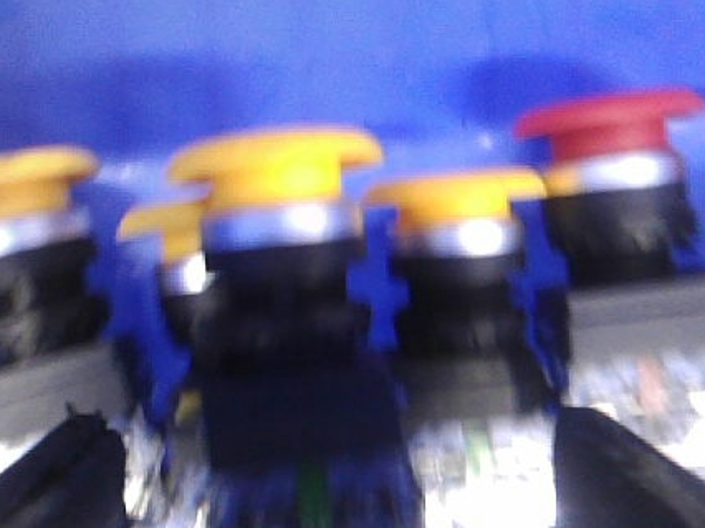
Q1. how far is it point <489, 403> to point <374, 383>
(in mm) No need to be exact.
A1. Approximately 39 mm

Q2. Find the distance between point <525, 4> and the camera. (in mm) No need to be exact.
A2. Approximately 193 mm

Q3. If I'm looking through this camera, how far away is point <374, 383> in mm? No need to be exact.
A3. Approximately 132 mm

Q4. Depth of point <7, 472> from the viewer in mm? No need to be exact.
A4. Approximately 90 mm

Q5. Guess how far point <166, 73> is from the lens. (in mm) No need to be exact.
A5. Approximately 190 mm

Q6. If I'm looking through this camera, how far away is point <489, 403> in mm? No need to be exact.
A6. Approximately 163 mm

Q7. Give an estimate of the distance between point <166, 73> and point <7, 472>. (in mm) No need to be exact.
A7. Approximately 121 mm

